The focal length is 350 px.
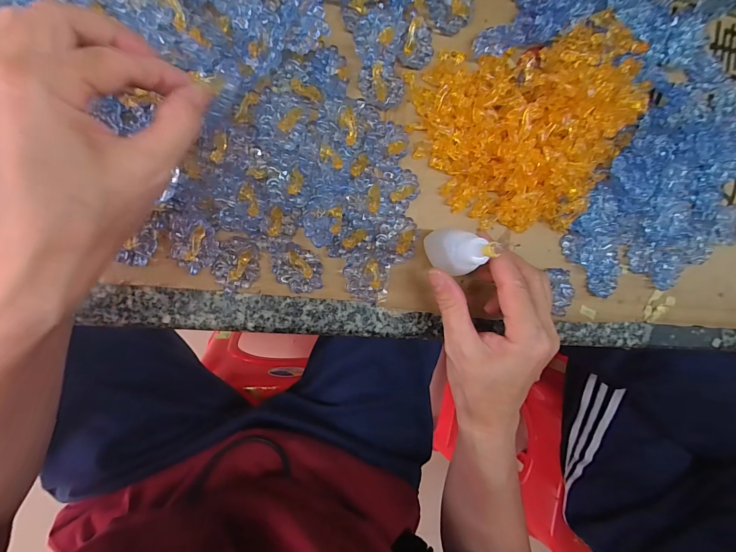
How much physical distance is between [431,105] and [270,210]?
139 mm

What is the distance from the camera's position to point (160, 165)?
163 mm

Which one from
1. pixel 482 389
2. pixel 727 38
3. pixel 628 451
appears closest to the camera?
pixel 482 389

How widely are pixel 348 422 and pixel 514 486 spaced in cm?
18.1

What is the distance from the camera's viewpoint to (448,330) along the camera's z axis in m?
0.234

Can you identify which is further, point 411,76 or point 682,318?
point 682,318

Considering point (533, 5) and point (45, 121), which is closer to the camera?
point (45, 121)

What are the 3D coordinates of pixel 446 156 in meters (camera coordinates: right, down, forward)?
(0.058, -0.088, 0.256)

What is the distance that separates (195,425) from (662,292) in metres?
0.465

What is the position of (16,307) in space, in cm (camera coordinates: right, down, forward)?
(-15.0, 1.3, 14.7)

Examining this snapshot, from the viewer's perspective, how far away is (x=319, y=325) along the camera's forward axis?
0.261 m

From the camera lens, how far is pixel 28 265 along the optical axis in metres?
0.141

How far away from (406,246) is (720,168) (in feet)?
0.921

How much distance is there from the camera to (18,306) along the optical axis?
0.147m

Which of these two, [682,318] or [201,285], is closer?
[201,285]

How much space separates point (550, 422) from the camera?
2.097 ft

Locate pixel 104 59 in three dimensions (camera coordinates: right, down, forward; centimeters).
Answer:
(-11.4, -9.3, 14.9)

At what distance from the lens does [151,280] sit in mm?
235

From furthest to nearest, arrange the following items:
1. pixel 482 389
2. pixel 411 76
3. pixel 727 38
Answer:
1. pixel 727 38
2. pixel 411 76
3. pixel 482 389

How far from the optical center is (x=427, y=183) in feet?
0.869

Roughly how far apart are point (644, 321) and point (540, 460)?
1.525ft

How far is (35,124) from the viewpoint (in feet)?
0.426

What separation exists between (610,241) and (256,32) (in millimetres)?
299
